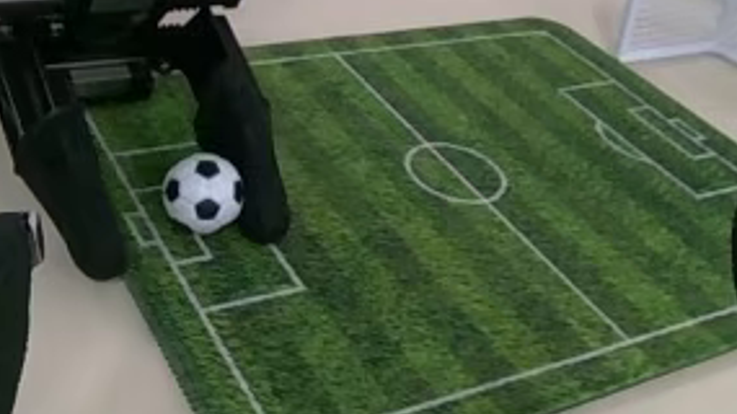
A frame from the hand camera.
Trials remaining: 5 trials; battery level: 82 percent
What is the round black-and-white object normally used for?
Playing football (soccer)
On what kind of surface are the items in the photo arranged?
A pale, flat surface
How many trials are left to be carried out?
There are 5 trials left to be carried out.
In the real world, how wide is the ball @ (x=200, y=192)? Use cm. Return JSON.
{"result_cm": 2.2}
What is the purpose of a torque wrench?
A torque wrench is used to tighten a fastener to a specified torque.
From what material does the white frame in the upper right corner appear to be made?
It appears to be made of white plastic with some netting.
